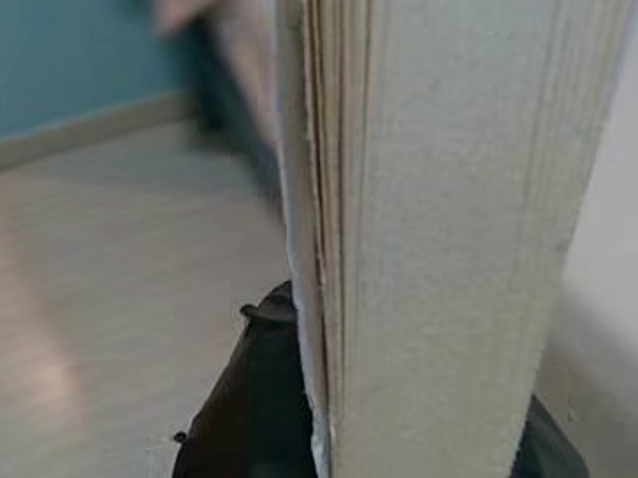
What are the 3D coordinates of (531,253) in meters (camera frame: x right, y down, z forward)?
(0.017, 0.001, 0.058)

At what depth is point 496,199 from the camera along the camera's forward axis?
0.056 meters

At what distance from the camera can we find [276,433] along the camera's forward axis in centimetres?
6.9

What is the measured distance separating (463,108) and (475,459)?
0.029m

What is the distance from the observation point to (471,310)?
58mm

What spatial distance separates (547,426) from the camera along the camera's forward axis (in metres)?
0.076

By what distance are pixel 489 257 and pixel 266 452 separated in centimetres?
2.8

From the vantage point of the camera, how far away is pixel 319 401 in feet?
0.206

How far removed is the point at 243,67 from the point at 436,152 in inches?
37.44

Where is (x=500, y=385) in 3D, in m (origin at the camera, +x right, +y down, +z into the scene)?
(0.015, 0.012, 0.060)

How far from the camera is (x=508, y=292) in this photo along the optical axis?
5.8 cm

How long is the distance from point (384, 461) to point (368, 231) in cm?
1.9

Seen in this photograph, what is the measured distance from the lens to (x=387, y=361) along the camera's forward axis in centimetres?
5.9

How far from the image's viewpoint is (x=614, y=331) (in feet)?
1.476

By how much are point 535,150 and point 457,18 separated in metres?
0.012

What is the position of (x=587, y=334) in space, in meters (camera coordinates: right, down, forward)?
(0.168, 0.060, 0.460)

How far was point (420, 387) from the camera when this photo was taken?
0.194 ft
